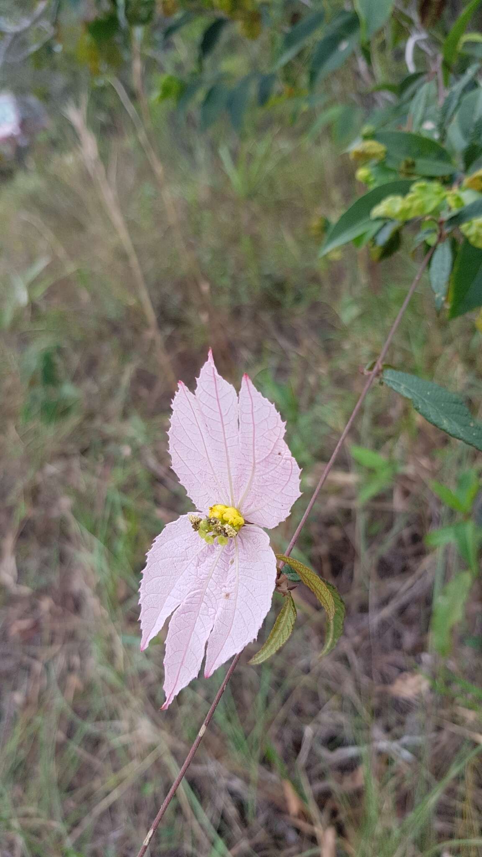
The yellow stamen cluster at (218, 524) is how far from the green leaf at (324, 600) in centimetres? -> It comes to 3.2 centimetres.
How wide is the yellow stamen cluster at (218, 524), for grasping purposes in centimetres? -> Maybe 1.3 centimetres.
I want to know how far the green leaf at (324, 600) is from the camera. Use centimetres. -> The green leaf at (324, 600) sits about 16.2 centimetres away.
